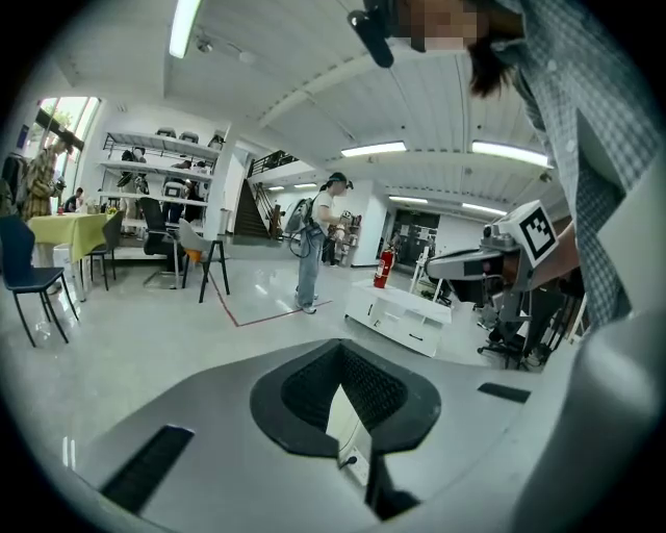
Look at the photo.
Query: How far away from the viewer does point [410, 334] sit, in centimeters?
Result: It's about 131.1 centimeters away.
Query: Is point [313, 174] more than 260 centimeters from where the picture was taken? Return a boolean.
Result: True
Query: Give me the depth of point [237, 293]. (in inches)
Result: 67.6 inches, roughly.
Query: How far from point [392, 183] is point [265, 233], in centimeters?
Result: Around 485.2 centimeters.
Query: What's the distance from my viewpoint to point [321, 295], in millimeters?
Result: Depth: 2306 millimeters.
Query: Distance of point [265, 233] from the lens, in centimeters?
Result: I'd estimate 567.8 centimeters.
